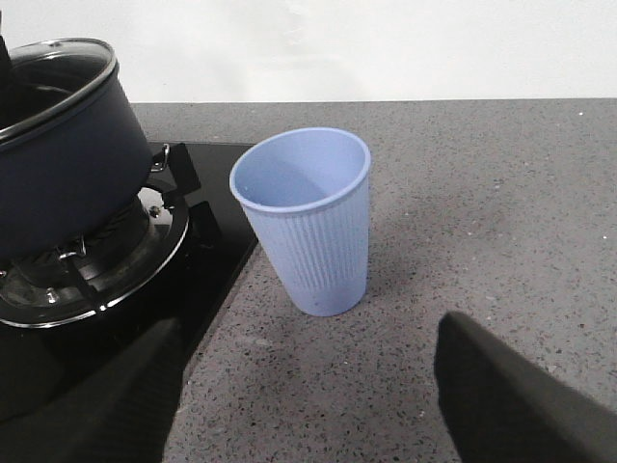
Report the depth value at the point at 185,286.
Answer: The point at 185,286 sits about 35.9cm away.
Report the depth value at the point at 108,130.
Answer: The point at 108,130 sits about 31.8cm away.
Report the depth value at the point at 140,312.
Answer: The point at 140,312 sits about 34.8cm away.
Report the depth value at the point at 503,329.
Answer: The point at 503,329 sits about 29.0cm away.
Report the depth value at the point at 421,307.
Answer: The point at 421,307 sits about 31.3cm away.
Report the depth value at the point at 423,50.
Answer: The point at 423,50 sits about 48.1cm away.
